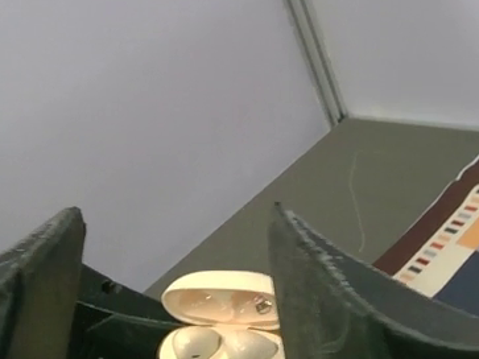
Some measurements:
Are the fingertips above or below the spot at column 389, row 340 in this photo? above
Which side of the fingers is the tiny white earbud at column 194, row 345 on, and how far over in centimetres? right by 0.5
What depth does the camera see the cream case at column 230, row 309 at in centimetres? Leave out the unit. 19.9
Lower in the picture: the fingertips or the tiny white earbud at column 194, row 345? the tiny white earbud at column 194, row 345
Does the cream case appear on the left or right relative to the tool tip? right
